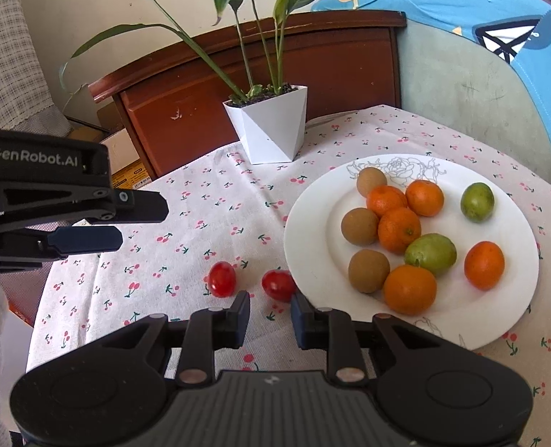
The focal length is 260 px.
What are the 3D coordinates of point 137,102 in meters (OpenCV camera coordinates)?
(-0.183, -0.163, 0.297)

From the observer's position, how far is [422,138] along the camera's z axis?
0.979ft

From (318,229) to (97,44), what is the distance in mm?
771

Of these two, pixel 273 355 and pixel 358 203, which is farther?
pixel 358 203

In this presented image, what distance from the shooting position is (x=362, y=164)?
252mm

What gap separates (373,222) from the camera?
0.175m

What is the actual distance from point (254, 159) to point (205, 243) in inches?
5.73

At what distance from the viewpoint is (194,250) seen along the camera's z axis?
231 mm

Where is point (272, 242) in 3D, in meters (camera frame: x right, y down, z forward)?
(-0.002, 0.016, 0.219)

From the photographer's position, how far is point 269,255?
20.9cm

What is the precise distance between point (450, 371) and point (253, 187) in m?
0.257

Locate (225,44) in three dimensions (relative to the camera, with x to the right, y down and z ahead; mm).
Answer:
(-62, -227, 279)

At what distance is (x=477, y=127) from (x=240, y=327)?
1.368 feet

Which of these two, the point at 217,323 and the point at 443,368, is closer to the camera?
the point at 443,368

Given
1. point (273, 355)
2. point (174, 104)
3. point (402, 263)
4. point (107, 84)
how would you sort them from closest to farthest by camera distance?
point (273, 355)
point (402, 263)
point (107, 84)
point (174, 104)

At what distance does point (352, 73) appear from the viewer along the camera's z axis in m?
0.371

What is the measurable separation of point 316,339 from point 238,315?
0.031 metres

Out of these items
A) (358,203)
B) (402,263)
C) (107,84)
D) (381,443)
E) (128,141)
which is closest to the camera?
(381,443)

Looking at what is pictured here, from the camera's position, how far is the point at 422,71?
1.146ft

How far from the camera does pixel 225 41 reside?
0.902 feet

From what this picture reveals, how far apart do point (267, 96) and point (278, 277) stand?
213mm

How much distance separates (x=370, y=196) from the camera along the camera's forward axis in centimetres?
19.4

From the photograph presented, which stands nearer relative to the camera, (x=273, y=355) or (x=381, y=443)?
(x=381, y=443)
